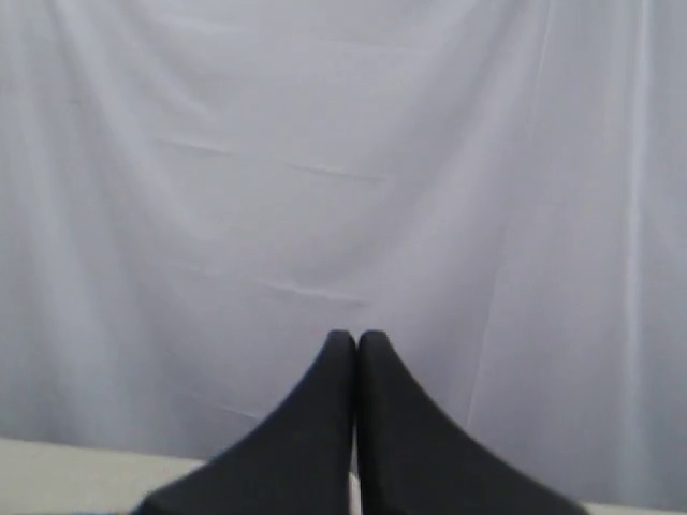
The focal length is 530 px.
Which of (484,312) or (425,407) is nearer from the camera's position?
(425,407)

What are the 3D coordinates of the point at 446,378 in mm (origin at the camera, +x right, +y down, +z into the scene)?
(196, 269, 1005)

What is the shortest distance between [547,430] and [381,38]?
74.8 cm

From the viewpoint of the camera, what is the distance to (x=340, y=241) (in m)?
0.982

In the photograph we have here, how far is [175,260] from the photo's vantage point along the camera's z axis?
3.322 feet

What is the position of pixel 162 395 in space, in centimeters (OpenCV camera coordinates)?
(-36.1, 31.9, 106.8)

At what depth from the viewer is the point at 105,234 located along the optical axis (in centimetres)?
101.4

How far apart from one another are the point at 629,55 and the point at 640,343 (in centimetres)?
45.5

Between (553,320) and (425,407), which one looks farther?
(553,320)

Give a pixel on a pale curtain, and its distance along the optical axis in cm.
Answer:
(322, 162), 95.3 cm

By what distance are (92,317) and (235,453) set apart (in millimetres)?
1086

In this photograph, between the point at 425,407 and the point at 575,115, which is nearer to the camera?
the point at 425,407

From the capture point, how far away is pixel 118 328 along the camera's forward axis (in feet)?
3.429

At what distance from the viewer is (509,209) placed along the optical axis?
0.913 m

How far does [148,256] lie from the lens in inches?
39.98

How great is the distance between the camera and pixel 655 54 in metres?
0.785

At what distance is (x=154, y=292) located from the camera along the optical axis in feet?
3.391

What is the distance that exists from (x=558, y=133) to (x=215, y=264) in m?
0.651
